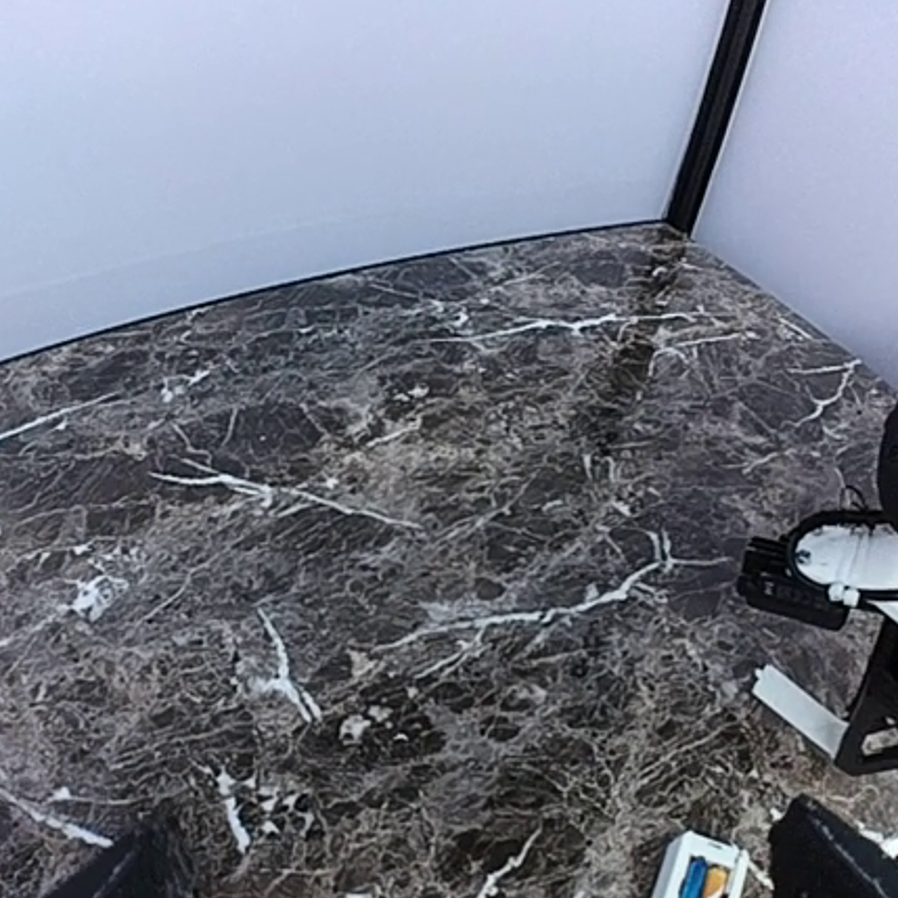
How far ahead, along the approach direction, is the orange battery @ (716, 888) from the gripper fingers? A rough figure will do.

Approx. 4 in

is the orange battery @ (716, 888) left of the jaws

No

